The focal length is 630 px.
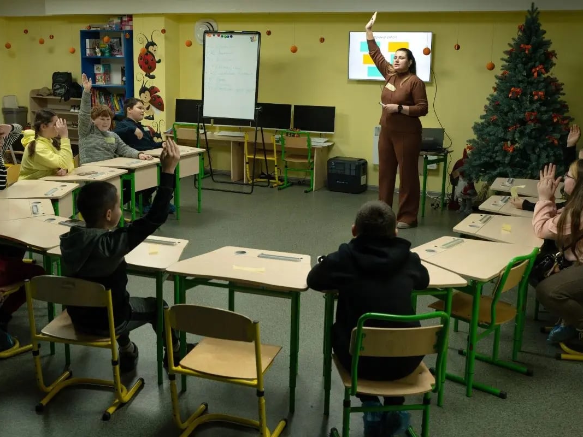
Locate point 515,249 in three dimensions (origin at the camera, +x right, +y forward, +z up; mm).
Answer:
(1228, 3423, -172)

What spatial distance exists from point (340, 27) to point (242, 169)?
233 centimetres

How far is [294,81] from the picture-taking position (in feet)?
27.8

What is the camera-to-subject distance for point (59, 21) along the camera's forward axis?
31.7ft

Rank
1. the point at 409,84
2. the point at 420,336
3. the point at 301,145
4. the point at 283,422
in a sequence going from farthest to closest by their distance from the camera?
the point at 301,145
the point at 409,84
the point at 283,422
the point at 420,336

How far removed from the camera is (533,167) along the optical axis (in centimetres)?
643

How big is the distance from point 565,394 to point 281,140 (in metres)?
5.54

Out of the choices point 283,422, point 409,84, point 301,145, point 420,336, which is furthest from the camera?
point 301,145

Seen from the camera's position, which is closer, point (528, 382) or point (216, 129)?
point (528, 382)

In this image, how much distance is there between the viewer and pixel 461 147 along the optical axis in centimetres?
779

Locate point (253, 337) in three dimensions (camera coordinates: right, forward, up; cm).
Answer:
(-14, 229, -44)

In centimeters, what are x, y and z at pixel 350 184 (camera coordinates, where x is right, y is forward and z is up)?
(76, 807, 43)

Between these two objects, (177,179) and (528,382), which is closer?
(528,382)

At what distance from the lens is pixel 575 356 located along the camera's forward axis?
3473 millimetres

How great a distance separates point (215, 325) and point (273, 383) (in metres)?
0.93

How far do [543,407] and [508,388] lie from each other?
0.68 ft

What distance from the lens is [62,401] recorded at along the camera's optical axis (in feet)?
9.58

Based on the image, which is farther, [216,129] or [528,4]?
[216,129]

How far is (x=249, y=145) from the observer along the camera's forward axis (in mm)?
8708

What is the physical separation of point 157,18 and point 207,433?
23.6ft

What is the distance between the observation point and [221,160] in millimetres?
9204

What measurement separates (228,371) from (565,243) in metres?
2.04

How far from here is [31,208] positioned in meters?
4.00
